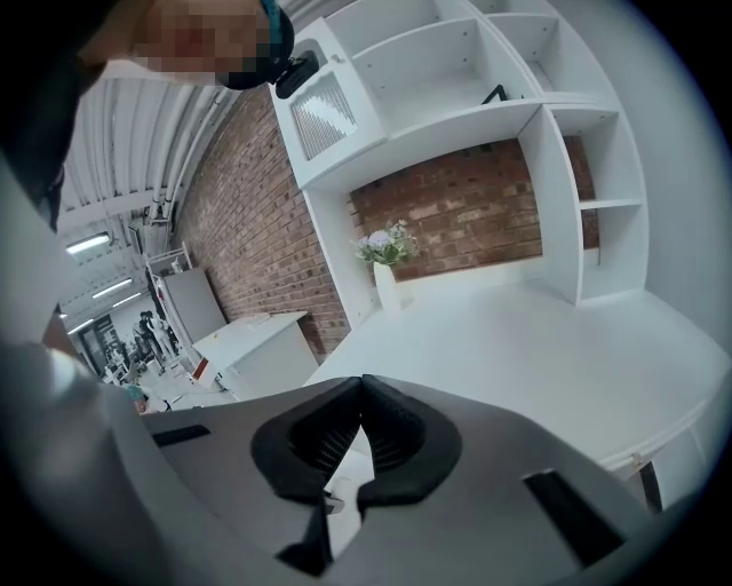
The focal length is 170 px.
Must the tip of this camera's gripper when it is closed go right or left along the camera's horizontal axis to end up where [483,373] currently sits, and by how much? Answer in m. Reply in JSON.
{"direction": "right", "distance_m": 0.227}

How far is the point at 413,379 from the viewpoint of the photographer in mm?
314

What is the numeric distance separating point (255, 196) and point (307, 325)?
3.128 ft

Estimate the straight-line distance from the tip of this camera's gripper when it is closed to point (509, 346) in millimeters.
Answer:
370

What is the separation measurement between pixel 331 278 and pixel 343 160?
0.633 metres

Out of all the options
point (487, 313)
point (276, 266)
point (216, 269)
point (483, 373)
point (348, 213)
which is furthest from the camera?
point (216, 269)

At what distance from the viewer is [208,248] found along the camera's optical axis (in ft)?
4.868

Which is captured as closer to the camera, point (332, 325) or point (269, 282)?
point (332, 325)

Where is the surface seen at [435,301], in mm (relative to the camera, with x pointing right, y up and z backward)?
(261, -56, -602)

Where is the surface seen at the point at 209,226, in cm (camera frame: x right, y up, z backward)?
(-154.2, 60.4, -133.5)

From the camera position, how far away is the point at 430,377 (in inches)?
11.97

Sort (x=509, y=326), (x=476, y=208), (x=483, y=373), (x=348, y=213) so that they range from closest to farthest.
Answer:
(x=483, y=373) → (x=509, y=326) → (x=476, y=208) → (x=348, y=213)

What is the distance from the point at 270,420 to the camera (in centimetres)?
5.2

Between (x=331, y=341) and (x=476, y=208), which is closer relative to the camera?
(x=476, y=208)

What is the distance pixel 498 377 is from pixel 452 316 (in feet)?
0.812

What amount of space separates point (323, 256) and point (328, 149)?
578mm

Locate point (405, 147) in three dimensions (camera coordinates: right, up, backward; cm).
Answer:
(11.3, 38.0, -38.9)

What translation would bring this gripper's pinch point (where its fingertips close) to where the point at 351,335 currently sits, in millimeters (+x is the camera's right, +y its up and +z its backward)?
(-34, -113, -457)

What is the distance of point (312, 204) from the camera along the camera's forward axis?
0.504 m

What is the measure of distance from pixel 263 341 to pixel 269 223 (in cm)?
71.8

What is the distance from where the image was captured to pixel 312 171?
1.411ft

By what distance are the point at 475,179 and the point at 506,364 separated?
61.7 cm

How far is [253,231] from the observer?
107.9 cm

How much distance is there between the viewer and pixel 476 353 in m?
0.315

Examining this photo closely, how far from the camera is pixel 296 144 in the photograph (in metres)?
0.419

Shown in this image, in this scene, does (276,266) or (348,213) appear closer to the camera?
(348,213)

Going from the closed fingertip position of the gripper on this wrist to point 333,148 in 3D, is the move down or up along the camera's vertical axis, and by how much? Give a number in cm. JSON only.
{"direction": "up", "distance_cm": 42.0}
